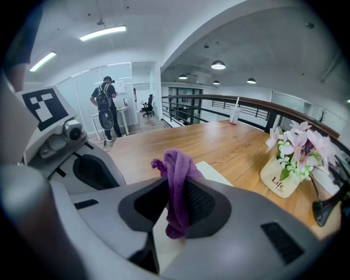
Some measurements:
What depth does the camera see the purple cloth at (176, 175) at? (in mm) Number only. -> 94
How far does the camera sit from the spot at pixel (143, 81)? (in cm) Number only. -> 401.5
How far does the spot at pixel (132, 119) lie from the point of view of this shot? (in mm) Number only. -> 3206
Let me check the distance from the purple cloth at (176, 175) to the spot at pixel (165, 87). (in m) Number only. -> 6.003
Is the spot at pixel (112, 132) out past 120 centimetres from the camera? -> yes
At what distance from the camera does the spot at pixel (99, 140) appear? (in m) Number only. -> 2.262
